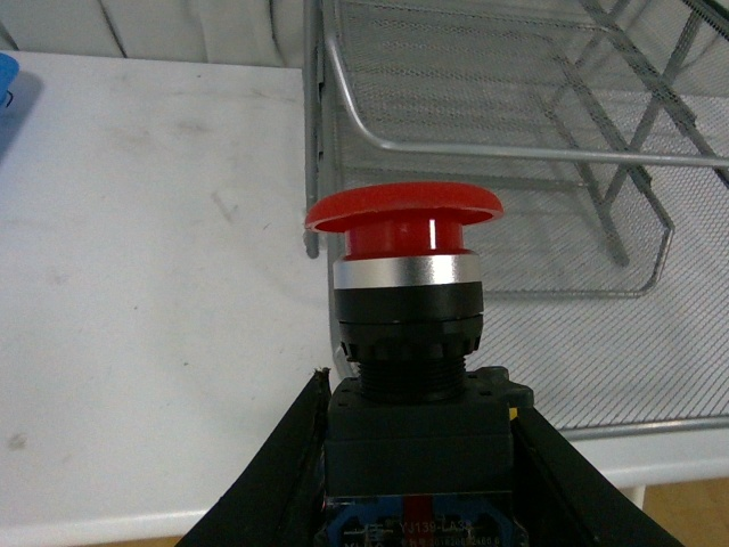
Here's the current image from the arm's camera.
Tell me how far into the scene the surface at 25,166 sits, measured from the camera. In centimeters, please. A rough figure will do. 39 centimeters.
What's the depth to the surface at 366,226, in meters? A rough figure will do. It's roughly 0.08 meters from the lens.
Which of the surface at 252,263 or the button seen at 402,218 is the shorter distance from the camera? Going with the button seen at 402,218.
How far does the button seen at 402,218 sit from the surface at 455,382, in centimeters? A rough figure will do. ~3 centimeters
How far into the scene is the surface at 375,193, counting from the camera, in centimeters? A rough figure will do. It's roughly 8 centimeters from the lens.
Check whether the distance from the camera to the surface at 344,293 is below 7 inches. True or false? true
